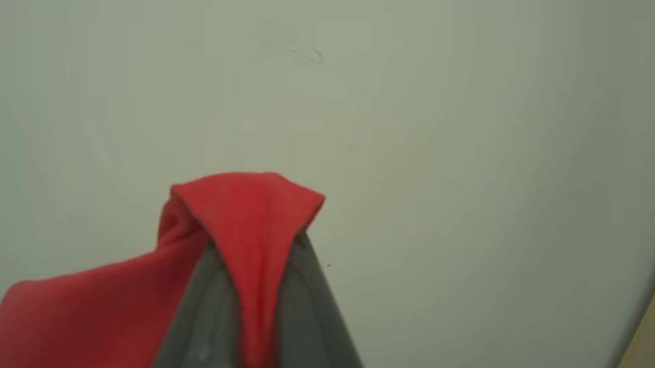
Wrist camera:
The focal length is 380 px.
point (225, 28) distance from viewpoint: 16.5 inches.
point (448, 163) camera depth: 22.4 inches.
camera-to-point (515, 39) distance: 21.3 inches.
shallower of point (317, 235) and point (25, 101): Point (25, 101).
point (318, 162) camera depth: 19.7 inches.
